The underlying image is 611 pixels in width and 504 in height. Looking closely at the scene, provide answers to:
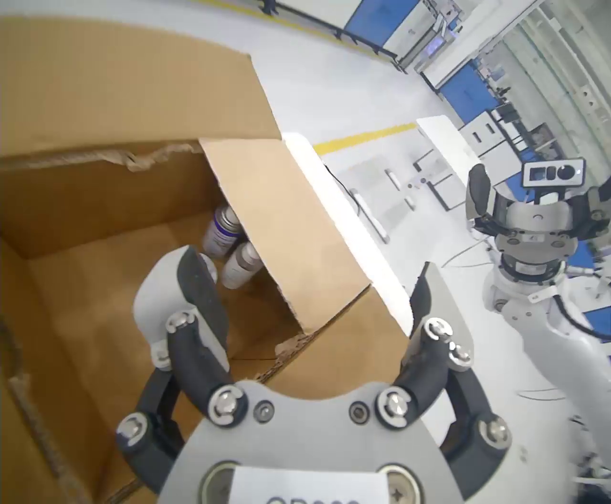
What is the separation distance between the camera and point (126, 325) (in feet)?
0.86

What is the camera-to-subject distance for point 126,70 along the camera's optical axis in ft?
0.62

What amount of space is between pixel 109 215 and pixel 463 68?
6.58 metres

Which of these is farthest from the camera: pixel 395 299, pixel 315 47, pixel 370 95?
pixel 370 95

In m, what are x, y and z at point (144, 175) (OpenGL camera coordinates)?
(-0.169, 0.078, -0.223)

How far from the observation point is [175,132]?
0.21 meters

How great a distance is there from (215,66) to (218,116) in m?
0.07

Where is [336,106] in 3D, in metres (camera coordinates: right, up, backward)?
(0.244, 1.432, -2.197)

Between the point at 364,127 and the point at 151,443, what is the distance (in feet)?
9.02

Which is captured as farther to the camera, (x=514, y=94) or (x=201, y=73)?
(x=514, y=94)

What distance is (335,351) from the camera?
0.738 ft

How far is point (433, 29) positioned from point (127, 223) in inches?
225.52

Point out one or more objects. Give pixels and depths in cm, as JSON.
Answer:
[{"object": "purple label", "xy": [220, 229], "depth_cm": 28.1}]

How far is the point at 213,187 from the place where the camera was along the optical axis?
1.043ft

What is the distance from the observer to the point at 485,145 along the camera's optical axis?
2224mm

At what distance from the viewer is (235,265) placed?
0.931 ft

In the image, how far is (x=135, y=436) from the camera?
0.202ft

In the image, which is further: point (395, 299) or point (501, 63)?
point (501, 63)
